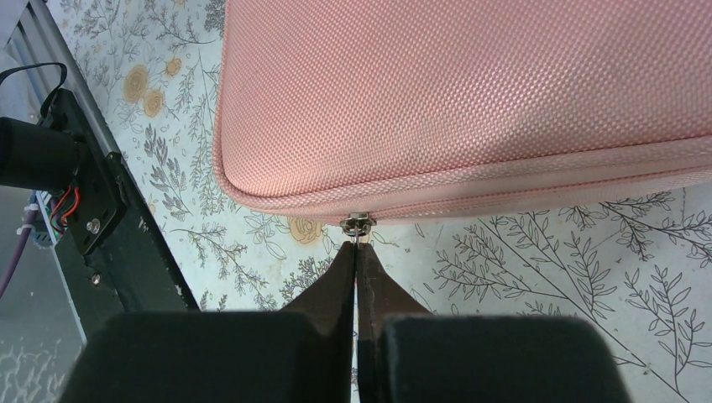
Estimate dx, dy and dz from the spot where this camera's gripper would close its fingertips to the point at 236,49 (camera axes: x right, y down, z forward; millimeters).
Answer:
(-51, -83, 1)

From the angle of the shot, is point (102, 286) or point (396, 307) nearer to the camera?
point (396, 307)

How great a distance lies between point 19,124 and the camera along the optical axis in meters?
0.325

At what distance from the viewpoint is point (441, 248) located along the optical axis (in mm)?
206

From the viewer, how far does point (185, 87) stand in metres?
0.324

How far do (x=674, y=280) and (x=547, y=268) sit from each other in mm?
50

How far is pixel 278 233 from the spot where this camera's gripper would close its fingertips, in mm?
122

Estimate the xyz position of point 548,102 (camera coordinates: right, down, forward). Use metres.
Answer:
(0.053, -0.029, 0.100)

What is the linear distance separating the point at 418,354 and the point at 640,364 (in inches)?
7.29

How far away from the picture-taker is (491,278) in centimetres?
19.2

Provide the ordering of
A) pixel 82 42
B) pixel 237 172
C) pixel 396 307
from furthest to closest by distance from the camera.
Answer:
pixel 82 42, pixel 237 172, pixel 396 307

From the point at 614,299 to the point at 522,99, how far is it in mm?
122

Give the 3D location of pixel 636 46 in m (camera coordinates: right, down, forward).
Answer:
(0.071, -0.041, 0.092)

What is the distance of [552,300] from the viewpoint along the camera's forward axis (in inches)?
7.00

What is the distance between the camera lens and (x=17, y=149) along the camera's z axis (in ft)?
1.037

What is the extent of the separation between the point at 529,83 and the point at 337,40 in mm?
65

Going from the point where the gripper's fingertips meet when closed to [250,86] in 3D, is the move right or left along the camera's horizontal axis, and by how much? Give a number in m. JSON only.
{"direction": "left", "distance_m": 0.042}

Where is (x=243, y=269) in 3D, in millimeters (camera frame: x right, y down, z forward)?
(-85, 46, 267)

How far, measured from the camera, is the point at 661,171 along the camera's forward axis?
103 mm

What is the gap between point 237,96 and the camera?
5.78 inches

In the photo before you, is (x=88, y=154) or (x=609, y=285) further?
(x=88, y=154)

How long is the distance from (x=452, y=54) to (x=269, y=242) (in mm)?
190

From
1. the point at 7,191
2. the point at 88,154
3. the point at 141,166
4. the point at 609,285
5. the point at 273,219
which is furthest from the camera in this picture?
the point at 7,191

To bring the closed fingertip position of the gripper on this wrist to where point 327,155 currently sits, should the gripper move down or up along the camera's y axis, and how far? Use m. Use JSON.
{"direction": "up", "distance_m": 0.036}

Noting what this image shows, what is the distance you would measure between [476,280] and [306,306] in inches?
5.37

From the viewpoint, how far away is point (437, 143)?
0.372ft

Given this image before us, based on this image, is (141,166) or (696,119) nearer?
(696,119)
